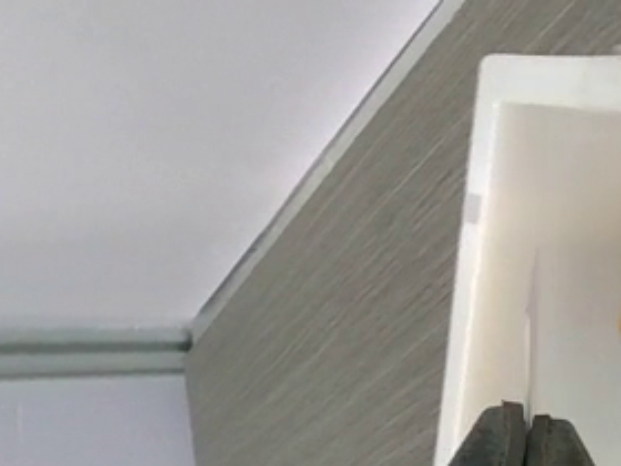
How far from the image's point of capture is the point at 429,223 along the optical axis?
0.401m

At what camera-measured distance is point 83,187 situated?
54.8 centimetres

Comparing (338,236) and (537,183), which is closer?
(537,183)

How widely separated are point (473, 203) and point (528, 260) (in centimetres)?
1.9

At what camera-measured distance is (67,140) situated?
503 millimetres

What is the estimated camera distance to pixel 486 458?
0.385 feet

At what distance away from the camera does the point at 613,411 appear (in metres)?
0.238

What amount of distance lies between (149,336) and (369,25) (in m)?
0.398

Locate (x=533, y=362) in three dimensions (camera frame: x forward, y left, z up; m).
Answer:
(0.227, -0.054, -0.031)

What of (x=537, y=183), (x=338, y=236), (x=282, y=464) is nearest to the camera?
(x=537, y=183)

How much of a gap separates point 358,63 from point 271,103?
0.167 feet

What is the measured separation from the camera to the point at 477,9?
37.2 centimetres

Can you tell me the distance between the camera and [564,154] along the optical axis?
0.218 metres

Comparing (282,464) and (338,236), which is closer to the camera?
(338,236)

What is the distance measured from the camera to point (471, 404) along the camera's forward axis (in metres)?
0.223

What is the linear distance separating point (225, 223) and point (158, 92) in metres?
0.146

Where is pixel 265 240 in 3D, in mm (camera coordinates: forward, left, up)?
(578, 23, -5)

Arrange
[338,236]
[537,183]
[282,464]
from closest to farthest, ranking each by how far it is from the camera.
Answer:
1. [537,183]
2. [338,236]
3. [282,464]

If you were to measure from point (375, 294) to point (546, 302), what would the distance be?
0.217m

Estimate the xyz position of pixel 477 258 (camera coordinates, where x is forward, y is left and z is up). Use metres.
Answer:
(0.220, -0.039, -0.006)

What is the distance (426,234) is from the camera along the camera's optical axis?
1.314 ft

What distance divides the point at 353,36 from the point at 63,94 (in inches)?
5.13
